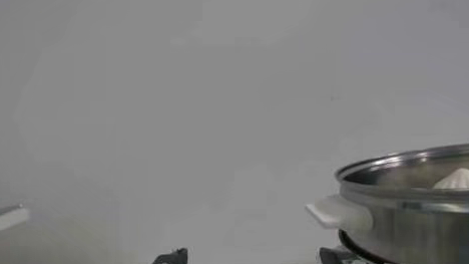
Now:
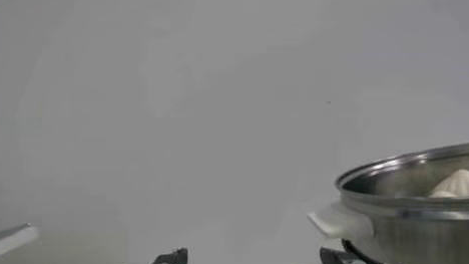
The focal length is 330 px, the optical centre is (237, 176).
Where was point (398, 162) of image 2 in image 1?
[399, 159]
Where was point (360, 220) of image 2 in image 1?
[359, 211]
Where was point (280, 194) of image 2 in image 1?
[277, 187]
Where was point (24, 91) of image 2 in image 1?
[22, 70]
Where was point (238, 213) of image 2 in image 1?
[233, 204]
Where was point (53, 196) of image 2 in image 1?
[47, 178]
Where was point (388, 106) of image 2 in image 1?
[390, 104]
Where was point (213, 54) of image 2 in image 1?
[217, 42]
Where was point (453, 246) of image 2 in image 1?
[453, 239]
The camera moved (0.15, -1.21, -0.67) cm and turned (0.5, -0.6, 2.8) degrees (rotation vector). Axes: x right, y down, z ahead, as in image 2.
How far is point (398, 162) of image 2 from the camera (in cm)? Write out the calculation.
Same point in image 1: (399, 159)
Lens distortion: small
Without the rotation = (399, 159) rotated by (-0.5, 0.6, -2.8) degrees = (402, 154)
Shift in y = 154 − 162 = -8 px, too small to triangulate
Estimated depth ≈ 47.4 cm
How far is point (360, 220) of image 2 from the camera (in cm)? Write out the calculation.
Same point in image 1: (359, 211)
Lens distortion: small
Without the rotation = (359, 211) rotated by (-0.5, 0.6, -2.8) degrees = (365, 208)
Shift in y = 208 − 220 = -12 px
Pixels from centre = 208 − 176 = 32 px
Depth = (focal length × move down − pixels from centre × move ahead) / shift = (330 × (-1.21) − 32 × (-0.67)) / (-12) = (-399.3 − (-21.44)) / (-12) = -377.86 / (-12) = 31.5 cm
